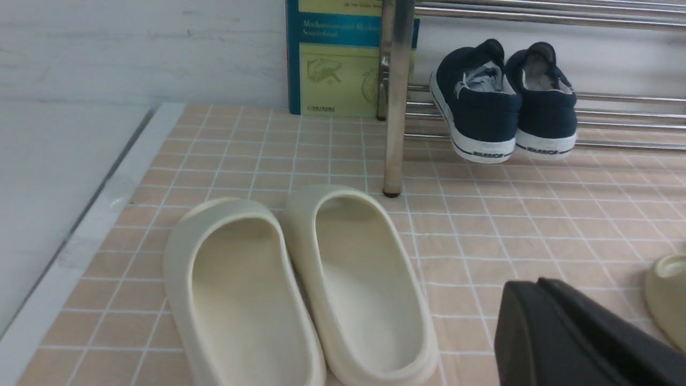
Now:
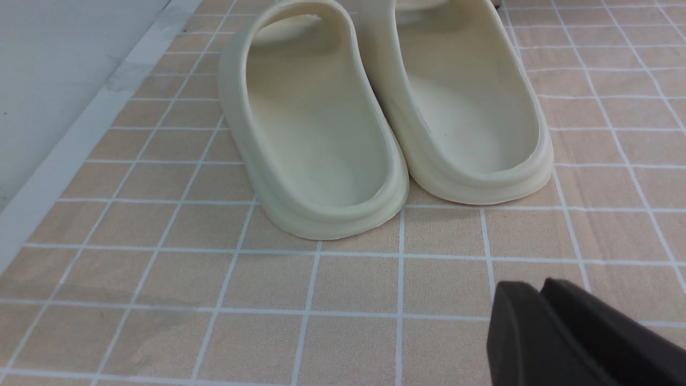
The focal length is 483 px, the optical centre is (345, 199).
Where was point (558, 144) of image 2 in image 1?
[442, 331]
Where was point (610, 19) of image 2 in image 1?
[483, 209]
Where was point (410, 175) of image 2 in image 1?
[327, 365]
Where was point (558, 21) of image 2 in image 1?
[445, 209]
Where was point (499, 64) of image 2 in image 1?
[396, 264]
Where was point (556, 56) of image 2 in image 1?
[443, 243]
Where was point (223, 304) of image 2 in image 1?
out of view
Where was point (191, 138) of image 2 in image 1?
[137, 322]
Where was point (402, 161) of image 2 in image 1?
[321, 357]
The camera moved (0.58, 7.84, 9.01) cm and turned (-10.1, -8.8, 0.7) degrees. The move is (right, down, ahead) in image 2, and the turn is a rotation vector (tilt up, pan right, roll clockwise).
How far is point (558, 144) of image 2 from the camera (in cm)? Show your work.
Match in image 1: (442, 331)
Lens distortion: small
With the camera's turn undone = (442, 331) rotated by (10.1, 8.8, -0.7) degrees = (519, 245)
Parallax in y = 245 − 144 = 101 px
Pixels from centre = 245 − 199 = 46 px
Depth = (focal length × move down − pixels from centre × move ahead) / parallax = (483 × 7.84 − 46 × 9.01) / 101 = (3786.72 − 414.46) / 101 = 3372.26 / 101 = 33.4 cm
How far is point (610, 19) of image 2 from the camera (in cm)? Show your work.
Match in image 1: (483, 209)
Lens distortion: small
With the camera's turn undone = (483, 209) rotated by (10.1, 8.8, -0.7) degrees = (570, 119)
Parallax in y = 119 − 19 = 100 px
Pixels from centre = 119 − 199 = -80 px
Depth = (focal length × move down − pixels from centre × move ahead) / parallax = (483 × 7.84 − (-80) × 9.01) / 100 = (3786.72 − (-720.8)) / 100 = 4507.52 / 100 = 45.1 cm
